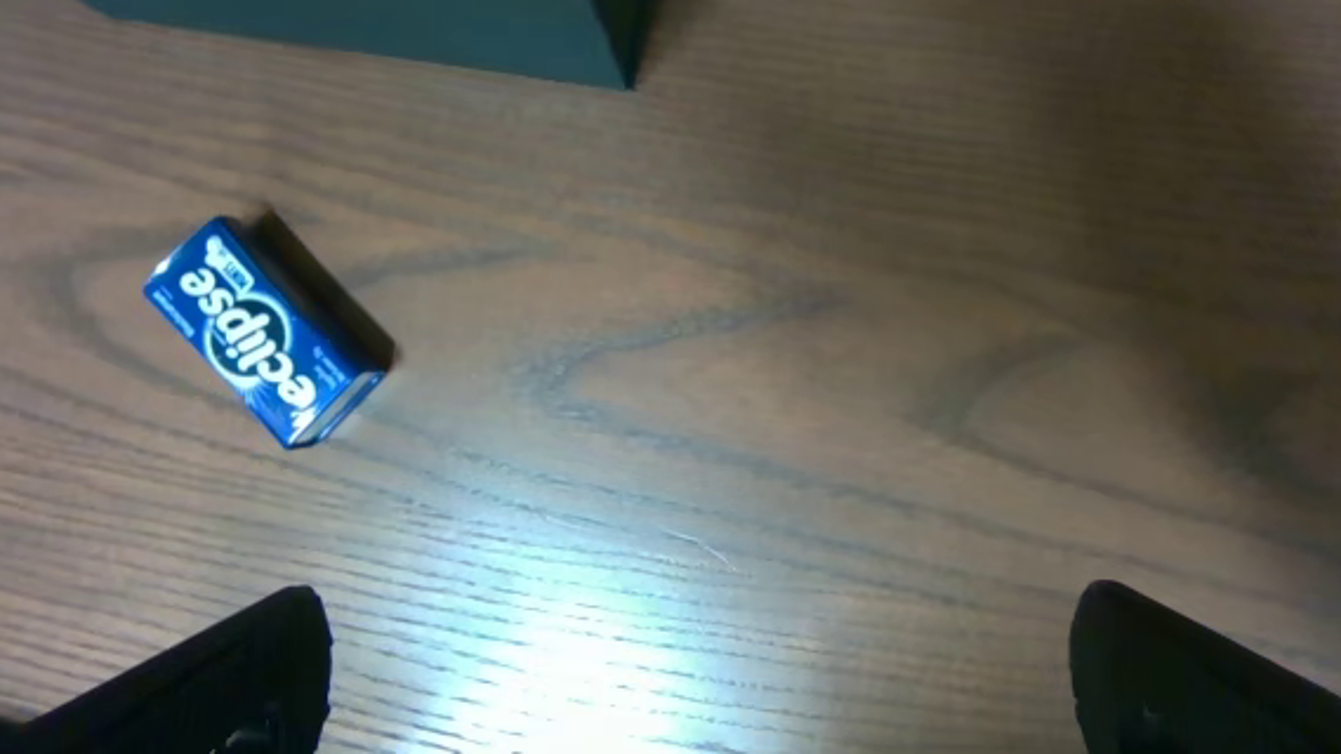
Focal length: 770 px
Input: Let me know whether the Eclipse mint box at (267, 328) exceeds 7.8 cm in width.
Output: no
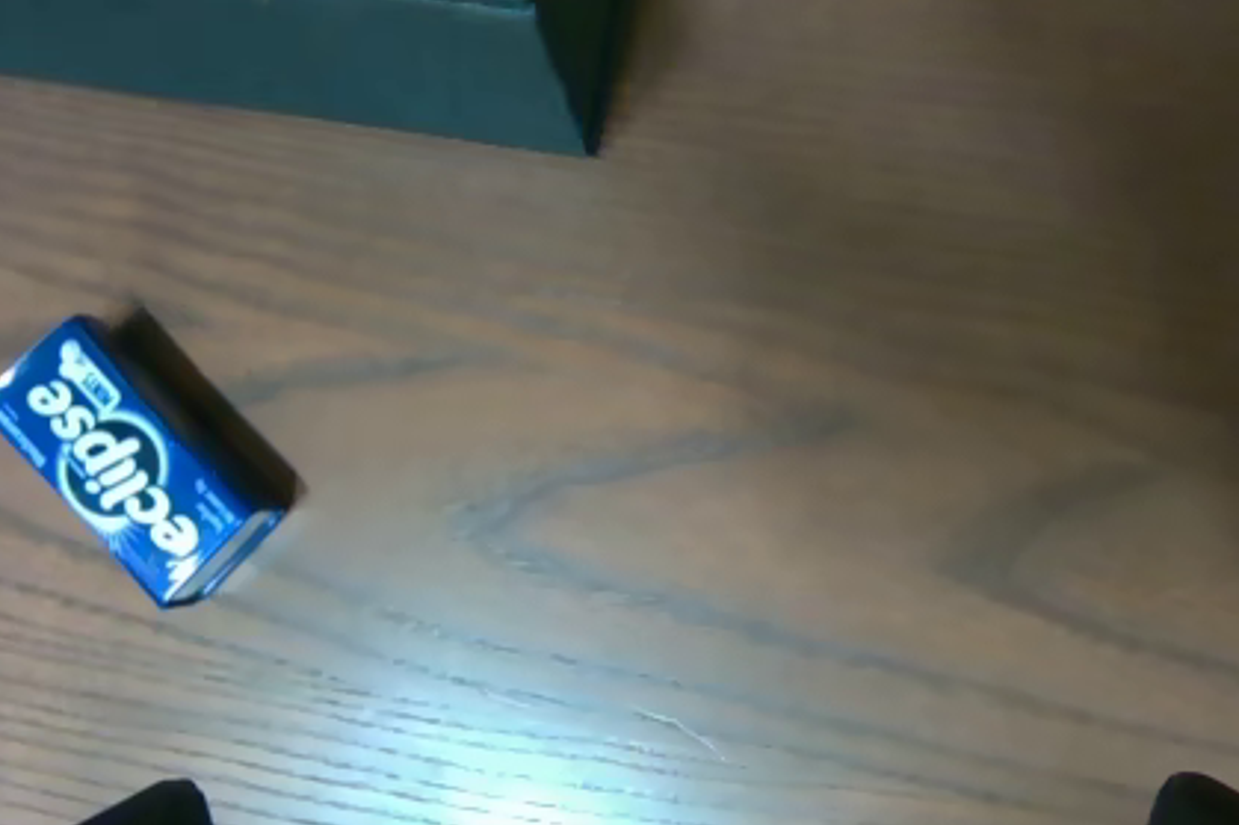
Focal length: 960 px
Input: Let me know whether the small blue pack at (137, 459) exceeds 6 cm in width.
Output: no
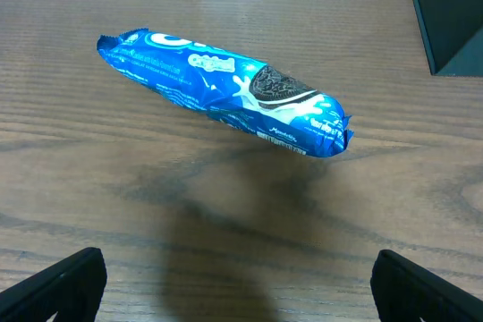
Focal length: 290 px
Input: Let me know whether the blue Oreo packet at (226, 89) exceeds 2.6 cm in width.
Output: yes
